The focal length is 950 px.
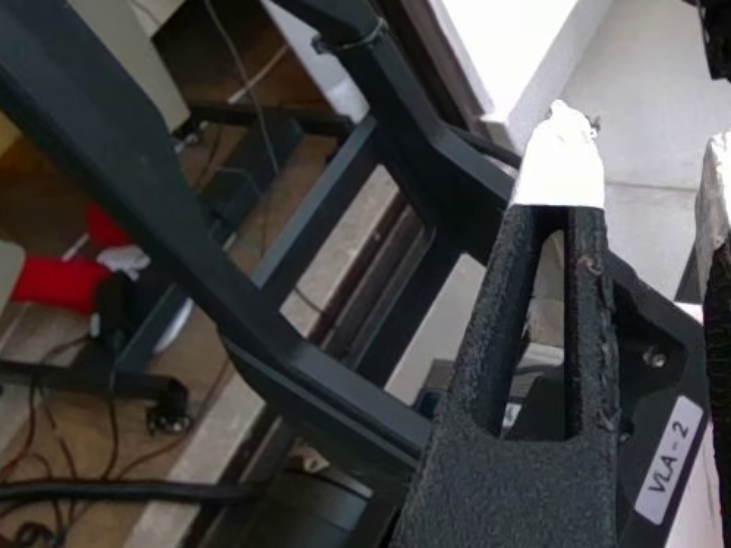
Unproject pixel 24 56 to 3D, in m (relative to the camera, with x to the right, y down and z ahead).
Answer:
(-0.061, -0.041, 0.189)

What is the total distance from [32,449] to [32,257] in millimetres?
296

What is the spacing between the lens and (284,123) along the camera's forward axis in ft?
5.212

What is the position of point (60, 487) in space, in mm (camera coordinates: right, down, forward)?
(-382, 272, 1373)

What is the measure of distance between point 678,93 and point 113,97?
138.9 centimetres

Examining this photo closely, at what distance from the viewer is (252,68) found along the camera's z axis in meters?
1.790

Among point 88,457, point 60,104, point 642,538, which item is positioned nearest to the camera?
point 60,104

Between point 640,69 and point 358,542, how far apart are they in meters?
1.158

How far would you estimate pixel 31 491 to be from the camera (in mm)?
1396

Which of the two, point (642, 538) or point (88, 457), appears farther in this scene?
point (88, 457)

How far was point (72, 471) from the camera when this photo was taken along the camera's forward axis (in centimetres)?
139.6

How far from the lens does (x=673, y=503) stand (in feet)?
0.912

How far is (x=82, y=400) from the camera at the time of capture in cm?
147.0

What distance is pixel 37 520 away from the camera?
137.8 centimetres

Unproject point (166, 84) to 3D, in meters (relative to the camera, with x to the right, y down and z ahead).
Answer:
(-0.310, -0.308, 1.606)

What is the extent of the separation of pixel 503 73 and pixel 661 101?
265 mm

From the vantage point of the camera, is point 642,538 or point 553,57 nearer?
point 642,538

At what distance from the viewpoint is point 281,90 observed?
1717mm

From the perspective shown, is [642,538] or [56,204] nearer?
[642,538]

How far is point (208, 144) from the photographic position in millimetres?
1715

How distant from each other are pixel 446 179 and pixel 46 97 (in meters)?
0.124

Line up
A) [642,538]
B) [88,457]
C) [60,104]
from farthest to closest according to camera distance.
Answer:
[88,457] > [642,538] > [60,104]
